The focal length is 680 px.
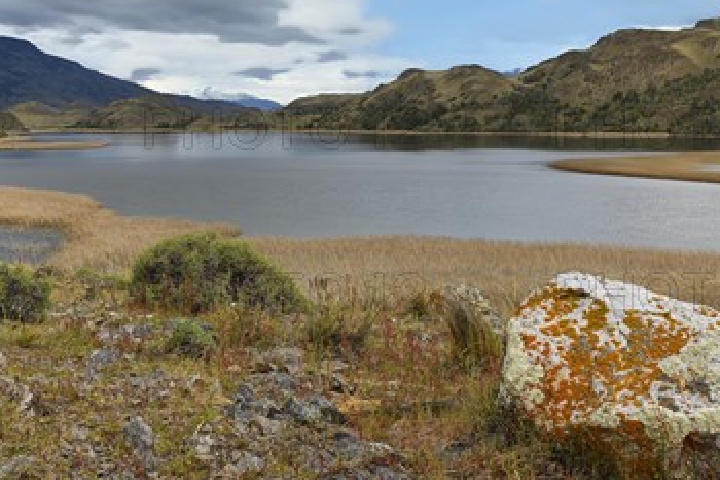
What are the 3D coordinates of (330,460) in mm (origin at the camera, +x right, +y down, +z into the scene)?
(-307, 2216, 7122)

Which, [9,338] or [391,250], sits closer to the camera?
[9,338]

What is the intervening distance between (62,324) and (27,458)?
20.1 ft

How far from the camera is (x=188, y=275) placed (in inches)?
630

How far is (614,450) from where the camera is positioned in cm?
677

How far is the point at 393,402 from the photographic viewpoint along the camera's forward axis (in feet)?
30.2

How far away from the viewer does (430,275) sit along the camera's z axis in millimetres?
31134

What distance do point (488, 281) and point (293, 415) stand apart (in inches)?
861

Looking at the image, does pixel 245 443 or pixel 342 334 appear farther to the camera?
pixel 342 334

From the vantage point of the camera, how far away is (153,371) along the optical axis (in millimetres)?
9305

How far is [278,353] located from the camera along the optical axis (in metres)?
11.2

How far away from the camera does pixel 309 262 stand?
34.8 metres

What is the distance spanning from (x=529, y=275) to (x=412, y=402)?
22848mm

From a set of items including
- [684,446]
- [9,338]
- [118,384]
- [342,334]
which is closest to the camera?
[684,446]

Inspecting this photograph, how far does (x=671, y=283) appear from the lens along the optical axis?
2892 centimetres

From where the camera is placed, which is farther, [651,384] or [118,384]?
[118,384]

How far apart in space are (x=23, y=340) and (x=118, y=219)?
1691 inches

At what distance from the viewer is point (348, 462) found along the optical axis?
7.06 meters

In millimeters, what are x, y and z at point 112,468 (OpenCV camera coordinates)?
(-2317, 2119, 6522)

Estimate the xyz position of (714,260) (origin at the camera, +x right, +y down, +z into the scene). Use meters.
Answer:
(18.06, 1.00, 35.41)

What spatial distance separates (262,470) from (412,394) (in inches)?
128

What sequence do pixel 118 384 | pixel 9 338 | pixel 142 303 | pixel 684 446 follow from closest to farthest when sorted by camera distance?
pixel 684 446 → pixel 118 384 → pixel 9 338 → pixel 142 303

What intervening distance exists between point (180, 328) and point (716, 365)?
751cm
